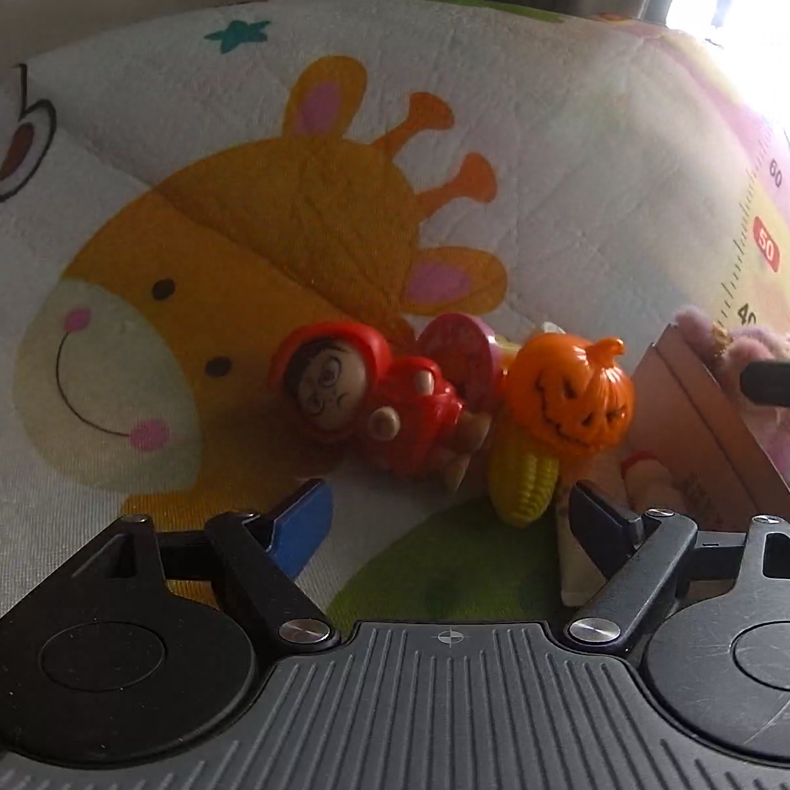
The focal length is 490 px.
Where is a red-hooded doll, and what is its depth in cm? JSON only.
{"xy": [374, 405], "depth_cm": 18.7}
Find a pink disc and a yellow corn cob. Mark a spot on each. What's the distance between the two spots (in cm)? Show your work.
Pink disc: pixel (456, 361), depth ≈ 21.4 cm
Yellow corn cob: pixel (523, 476), depth ≈ 19.3 cm
Offset across the image ≈ 5.4 cm
Depth offset = 21.4 - 19.3 = 2.1 cm
Total distance = √(offset across the image² + depth offset²) = √(5.4² + 2.1²) = 5.8 cm
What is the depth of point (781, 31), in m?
1.604
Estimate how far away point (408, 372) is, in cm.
19.3
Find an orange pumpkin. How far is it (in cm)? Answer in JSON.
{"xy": [569, 395], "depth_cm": 18.9}
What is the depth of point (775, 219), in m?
0.412
